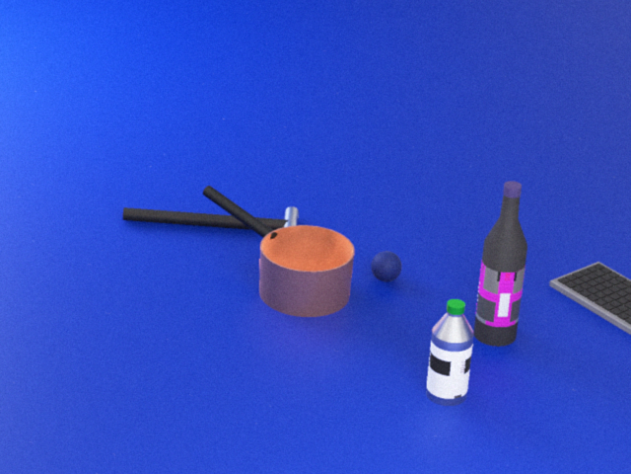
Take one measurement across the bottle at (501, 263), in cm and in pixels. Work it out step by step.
Actual size ≈ 7.3 cm
Opposite edges: (482, 261), (524, 266)
Size in pixels = sqrt((524 - 482)^2 + (266 - 261)^2) = 42 px
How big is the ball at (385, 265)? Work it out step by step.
Actual size ≈ 5.4 cm
Opposite edges: (375, 276), (396, 255)
Size in pixels = sqrt((396 - 375)^2 + (276 - 255)^2) = 30 px
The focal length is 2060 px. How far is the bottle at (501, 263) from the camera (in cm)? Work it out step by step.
Depth = focal length * actual size / size in pixels = 2060 * 7.3 / 42 = 358.0 cm
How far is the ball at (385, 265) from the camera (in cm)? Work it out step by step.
Depth = focal length * actual size / size in pixels = 2060 * 5.4 / 30 = 370.8 cm
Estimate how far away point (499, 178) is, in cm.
420.4
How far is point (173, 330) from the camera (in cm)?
361.7
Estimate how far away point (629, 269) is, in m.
3.907
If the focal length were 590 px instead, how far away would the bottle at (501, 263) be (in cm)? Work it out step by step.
Depth = focal length * actual size / size in pixels = 590 * 7.3 / 42 = 102.5 cm
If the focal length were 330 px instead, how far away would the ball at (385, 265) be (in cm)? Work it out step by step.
Depth = focal length * actual size / size in pixels = 330 * 5.4 / 30 = 59.4 cm
